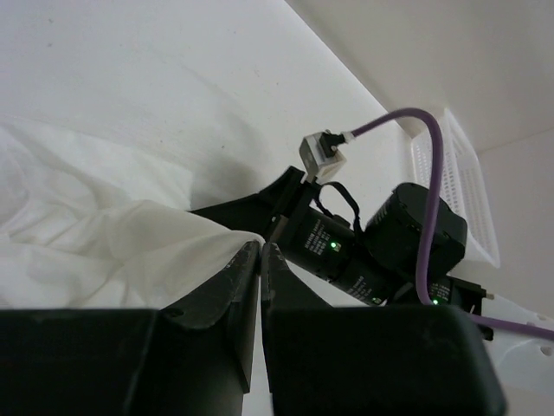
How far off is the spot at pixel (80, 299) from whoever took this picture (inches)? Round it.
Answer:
Around 10 inches
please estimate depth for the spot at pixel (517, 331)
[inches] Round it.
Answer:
Around 11 inches
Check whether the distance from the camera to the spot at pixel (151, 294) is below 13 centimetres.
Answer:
Nope
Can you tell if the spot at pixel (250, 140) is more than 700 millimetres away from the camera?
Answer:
Nope
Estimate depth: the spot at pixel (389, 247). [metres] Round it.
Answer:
Around 0.27 metres
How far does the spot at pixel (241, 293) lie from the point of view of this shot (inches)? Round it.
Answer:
Around 4 inches
